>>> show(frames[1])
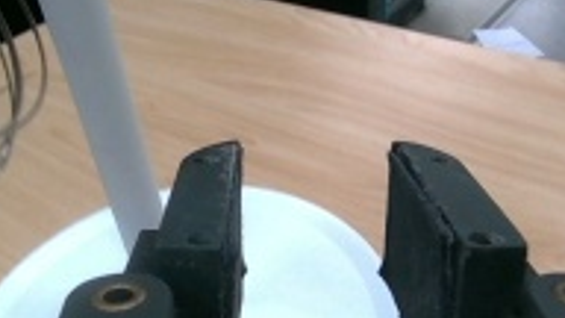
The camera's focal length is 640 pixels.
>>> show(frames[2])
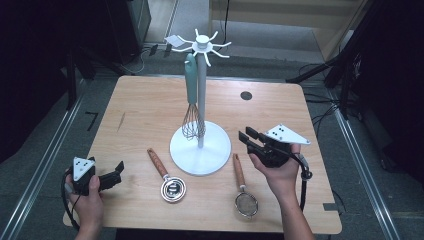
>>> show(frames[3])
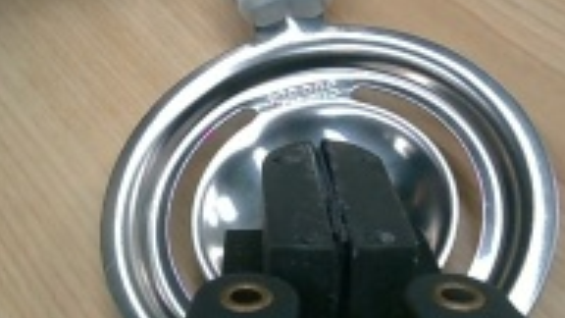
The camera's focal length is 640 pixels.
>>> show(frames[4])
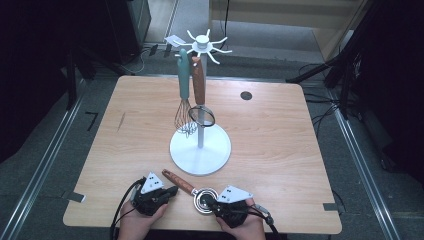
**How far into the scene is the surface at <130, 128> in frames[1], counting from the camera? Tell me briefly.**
21.9 cm from the camera.

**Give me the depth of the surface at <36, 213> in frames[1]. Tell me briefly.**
Roughly 39.0 cm from the viewpoint.

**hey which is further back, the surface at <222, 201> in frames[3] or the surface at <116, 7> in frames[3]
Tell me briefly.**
The surface at <116, 7> in frames[3], it's more distant.

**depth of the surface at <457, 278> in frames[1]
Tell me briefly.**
Approximately 7.9 cm.

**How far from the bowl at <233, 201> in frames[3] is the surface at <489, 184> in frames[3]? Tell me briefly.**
They're about 3.9 cm apart.

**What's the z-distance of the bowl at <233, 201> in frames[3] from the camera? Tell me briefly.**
Estimated at 10.0 cm.

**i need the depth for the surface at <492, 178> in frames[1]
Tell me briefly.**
Approximately 37.3 cm.

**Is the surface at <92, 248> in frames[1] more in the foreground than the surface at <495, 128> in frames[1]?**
Yes

